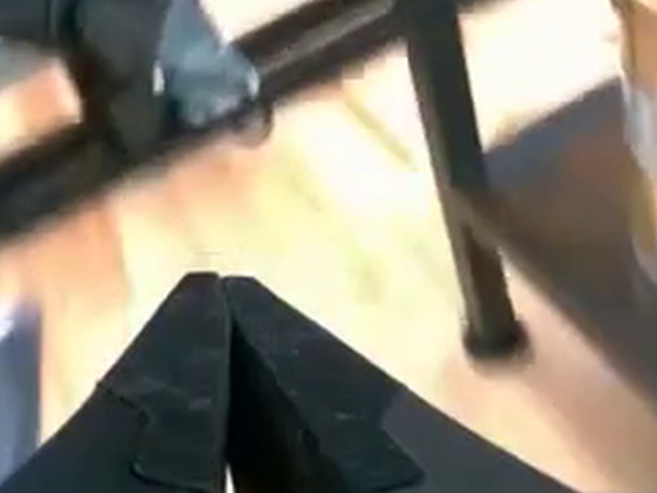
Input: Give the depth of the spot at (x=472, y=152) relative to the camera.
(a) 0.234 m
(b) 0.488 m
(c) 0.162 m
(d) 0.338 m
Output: (d) 0.338 m
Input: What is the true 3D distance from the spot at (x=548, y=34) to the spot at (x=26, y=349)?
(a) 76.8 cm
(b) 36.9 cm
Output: (b) 36.9 cm
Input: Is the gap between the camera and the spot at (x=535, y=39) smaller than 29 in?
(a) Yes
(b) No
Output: (a) Yes
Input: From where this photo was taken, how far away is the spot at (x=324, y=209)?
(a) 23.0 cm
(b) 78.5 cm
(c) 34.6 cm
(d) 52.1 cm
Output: (d) 52.1 cm
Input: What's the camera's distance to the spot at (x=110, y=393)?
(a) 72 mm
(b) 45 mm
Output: (a) 72 mm
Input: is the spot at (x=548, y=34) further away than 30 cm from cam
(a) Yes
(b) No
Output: (a) Yes
